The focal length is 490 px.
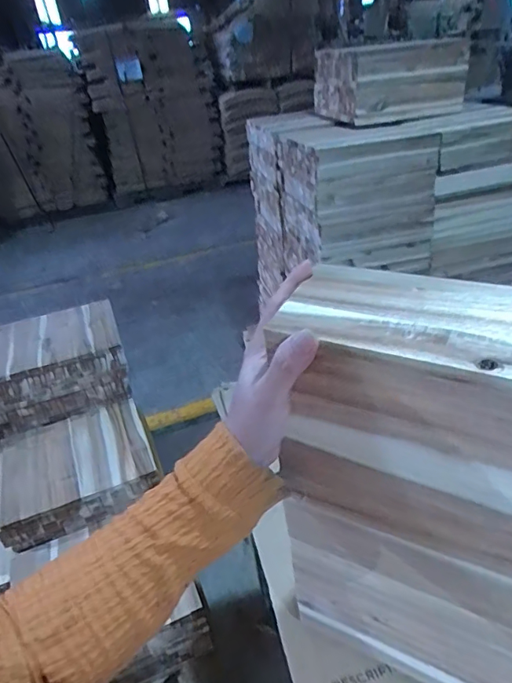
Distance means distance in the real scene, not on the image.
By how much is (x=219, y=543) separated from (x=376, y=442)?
137 millimetres

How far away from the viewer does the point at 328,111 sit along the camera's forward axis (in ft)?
6.010

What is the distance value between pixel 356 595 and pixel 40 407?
49.35 inches

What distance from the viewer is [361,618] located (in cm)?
47.2

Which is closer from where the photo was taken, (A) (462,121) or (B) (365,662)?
(B) (365,662)

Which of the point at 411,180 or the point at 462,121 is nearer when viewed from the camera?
the point at 411,180

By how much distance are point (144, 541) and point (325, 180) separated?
120.6 centimetres

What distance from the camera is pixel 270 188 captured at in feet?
6.024

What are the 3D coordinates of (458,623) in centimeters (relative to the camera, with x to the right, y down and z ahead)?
(16.7, 23.2, 40.2)

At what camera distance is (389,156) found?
1347mm

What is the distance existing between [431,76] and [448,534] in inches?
60.57

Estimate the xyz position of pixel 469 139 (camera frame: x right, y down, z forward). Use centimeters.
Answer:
(59.5, -56.2, 136.3)

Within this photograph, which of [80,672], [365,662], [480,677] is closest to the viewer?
[80,672]

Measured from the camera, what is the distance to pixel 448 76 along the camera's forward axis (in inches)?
59.29

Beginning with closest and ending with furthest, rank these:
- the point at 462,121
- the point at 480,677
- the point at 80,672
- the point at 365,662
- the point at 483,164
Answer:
the point at 80,672
the point at 480,677
the point at 365,662
the point at 483,164
the point at 462,121

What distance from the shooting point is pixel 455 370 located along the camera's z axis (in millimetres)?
269

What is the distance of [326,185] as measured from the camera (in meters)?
1.368

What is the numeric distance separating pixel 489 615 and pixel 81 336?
1.427 m

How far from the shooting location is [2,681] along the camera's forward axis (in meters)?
0.293

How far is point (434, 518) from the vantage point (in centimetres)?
34.4

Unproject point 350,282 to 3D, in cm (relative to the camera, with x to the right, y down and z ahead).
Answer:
(6.9, -4.3, 35.7)

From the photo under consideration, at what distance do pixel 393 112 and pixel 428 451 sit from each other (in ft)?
4.912

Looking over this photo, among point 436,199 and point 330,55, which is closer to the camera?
point 436,199
